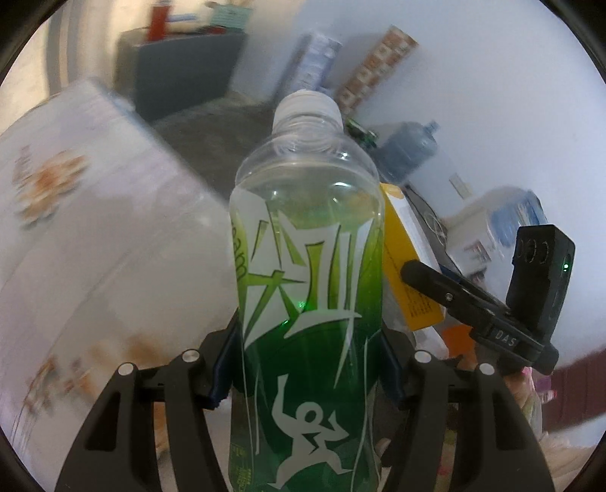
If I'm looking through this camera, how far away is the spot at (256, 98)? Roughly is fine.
about 1.03 m
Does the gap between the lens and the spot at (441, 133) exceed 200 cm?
no
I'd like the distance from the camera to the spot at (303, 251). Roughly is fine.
about 0.08 m
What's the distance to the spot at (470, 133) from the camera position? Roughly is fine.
about 0.93 m
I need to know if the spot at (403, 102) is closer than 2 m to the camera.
yes
